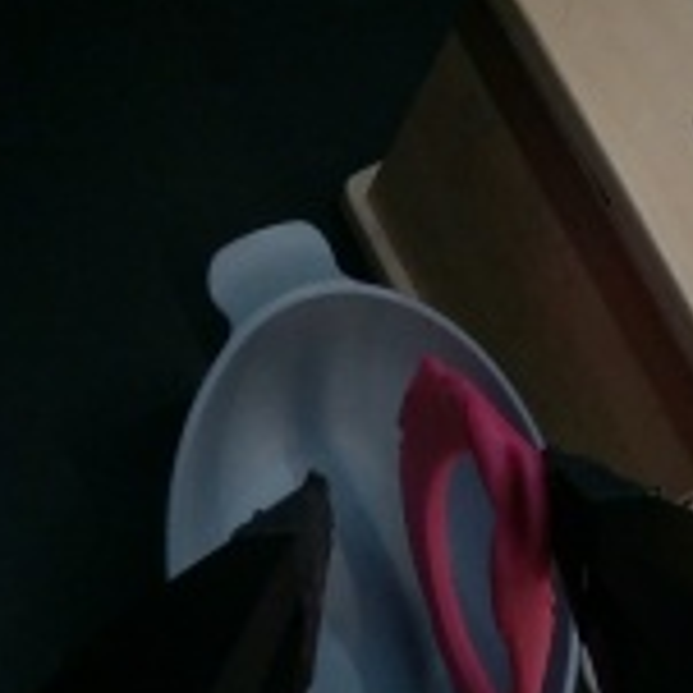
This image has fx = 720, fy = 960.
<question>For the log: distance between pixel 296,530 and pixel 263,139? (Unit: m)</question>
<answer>They're about 0.188 m apart.</answer>
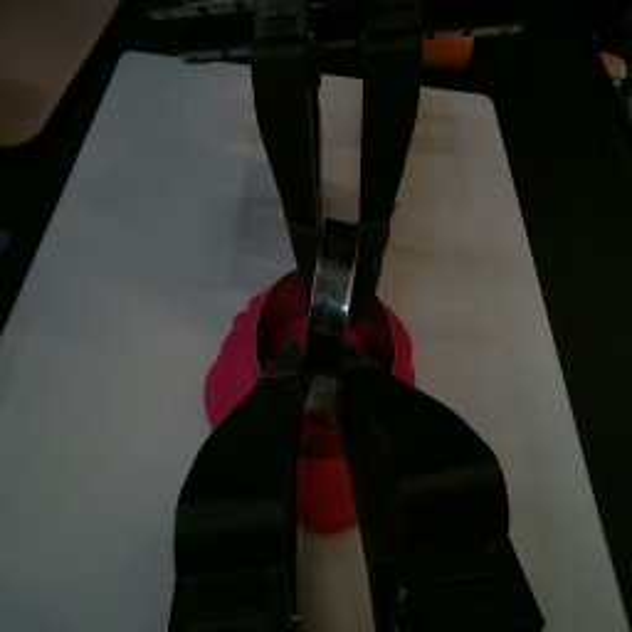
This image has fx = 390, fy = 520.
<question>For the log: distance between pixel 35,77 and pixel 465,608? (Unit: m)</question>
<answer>They're about 0.272 m apart.</answer>
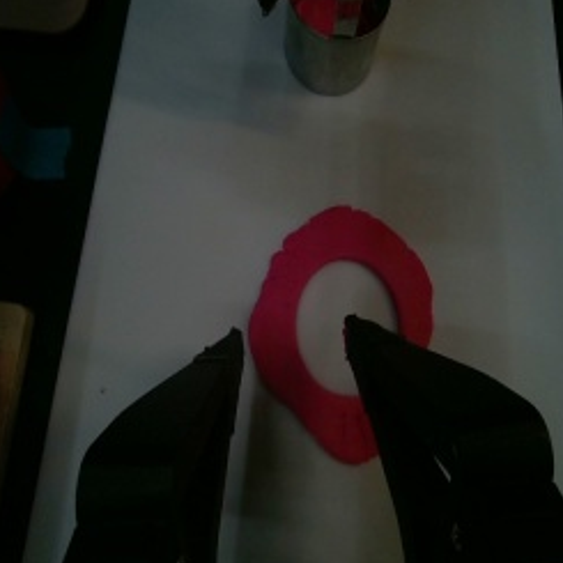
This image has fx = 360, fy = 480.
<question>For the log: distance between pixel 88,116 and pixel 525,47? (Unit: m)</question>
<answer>They're about 0.284 m apart.</answer>
